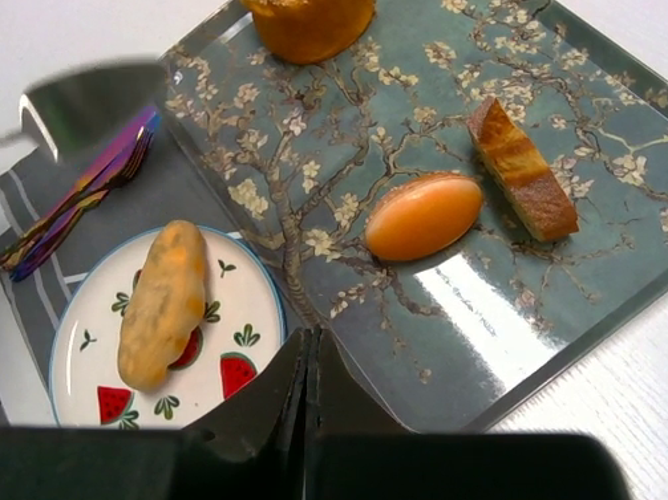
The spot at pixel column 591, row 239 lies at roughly 35.7 centimetres from the camera.
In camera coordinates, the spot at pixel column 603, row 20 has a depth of 41.9 centimetres.
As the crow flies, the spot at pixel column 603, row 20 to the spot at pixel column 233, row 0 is 33.5 centimetres.
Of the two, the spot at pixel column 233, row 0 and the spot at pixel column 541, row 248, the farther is the spot at pixel column 233, row 0.
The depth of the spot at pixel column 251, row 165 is 45.8 centimetres.
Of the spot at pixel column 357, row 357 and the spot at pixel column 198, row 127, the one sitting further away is the spot at pixel column 198, row 127.
